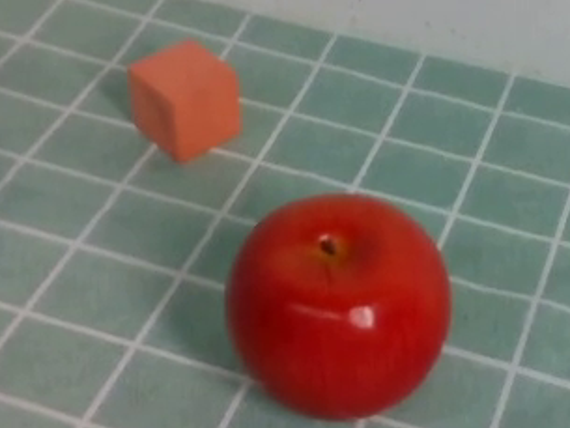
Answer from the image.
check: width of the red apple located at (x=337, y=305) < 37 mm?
No
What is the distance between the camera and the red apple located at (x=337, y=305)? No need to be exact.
38 cm
